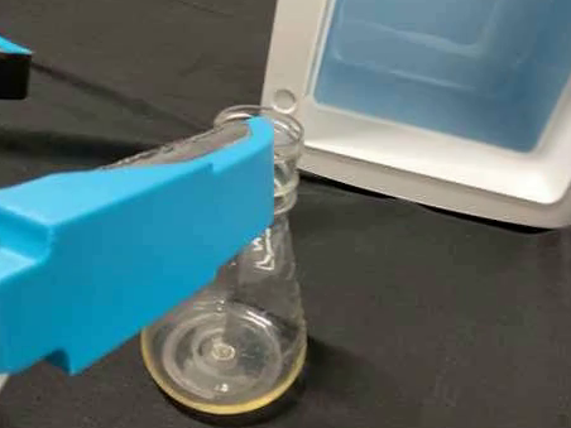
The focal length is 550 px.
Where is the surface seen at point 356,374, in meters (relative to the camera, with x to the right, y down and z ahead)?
(0.038, 0.085, 0.292)

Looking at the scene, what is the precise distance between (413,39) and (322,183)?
0.766 ft

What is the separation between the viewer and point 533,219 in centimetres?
42.6

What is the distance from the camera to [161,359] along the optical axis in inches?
9.97

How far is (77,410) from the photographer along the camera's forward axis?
0.250m

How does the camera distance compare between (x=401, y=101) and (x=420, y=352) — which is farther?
(x=401, y=101)

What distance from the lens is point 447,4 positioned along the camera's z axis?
21.69 inches

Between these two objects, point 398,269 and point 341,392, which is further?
point 398,269

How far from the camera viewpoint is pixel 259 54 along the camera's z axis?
64.6 cm

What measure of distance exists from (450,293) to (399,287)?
34mm

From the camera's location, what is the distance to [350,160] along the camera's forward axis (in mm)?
427

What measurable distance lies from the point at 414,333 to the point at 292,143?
165mm

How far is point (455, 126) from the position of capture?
50.4 cm

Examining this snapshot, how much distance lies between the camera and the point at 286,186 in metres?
0.218

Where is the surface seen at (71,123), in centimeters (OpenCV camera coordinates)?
(-17.3, -7.4, 44.7)

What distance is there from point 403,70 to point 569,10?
0.536ft

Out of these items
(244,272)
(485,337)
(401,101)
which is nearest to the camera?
(244,272)

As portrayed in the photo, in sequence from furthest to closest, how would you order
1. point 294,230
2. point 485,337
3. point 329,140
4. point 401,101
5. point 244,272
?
point 401,101, point 329,140, point 294,230, point 485,337, point 244,272

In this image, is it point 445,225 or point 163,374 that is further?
point 445,225

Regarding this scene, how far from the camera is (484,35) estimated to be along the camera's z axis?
0.560 m

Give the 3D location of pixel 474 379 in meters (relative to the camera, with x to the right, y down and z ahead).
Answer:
(0.103, 0.090, 0.303)

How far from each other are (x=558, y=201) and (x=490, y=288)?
0.337 ft

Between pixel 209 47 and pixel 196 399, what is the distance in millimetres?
478
